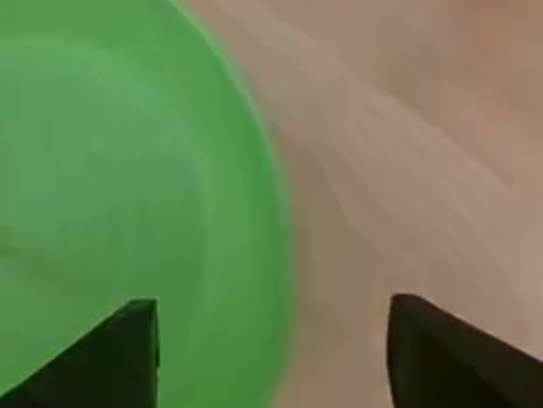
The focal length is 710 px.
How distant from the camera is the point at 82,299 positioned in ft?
0.504

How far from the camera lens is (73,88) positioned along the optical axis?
151 mm

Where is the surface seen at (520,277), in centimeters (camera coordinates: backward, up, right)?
(-15.2, -1.5, 5.1)

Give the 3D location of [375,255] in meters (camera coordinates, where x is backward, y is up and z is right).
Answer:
(-0.153, -0.011, 0.022)

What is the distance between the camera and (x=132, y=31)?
14.5 centimetres

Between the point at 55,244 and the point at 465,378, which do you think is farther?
the point at 55,244

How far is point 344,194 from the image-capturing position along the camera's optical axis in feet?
0.500

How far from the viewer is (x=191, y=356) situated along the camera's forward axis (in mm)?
153

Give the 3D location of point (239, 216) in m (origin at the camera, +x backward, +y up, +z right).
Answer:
(-0.151, -0.003, -0.007)

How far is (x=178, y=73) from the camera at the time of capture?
0.483 ft

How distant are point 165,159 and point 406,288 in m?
0.058

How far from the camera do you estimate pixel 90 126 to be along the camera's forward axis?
152 millimetres

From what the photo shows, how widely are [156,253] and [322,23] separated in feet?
0.199

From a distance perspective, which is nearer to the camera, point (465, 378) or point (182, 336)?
point (465, 378)

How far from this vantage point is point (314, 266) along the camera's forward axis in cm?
15.4

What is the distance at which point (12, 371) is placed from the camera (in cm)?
15.4

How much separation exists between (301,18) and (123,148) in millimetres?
47

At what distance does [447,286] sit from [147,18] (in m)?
0.084

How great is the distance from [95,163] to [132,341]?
7.4 cm

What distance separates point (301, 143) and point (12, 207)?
66mm

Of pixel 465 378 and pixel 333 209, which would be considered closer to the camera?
pixel 465 378
